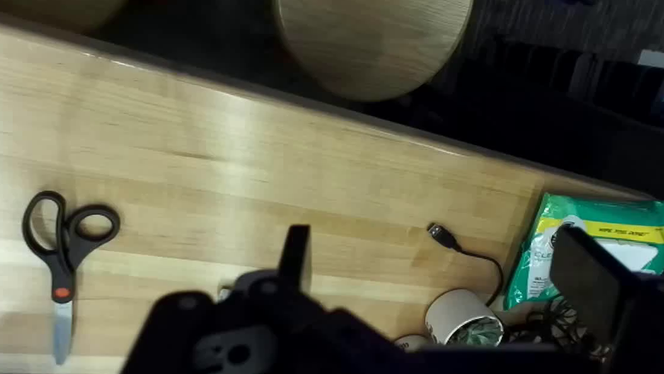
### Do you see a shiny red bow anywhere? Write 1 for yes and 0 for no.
0

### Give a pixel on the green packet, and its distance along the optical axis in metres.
(617, 218), 0.53 m

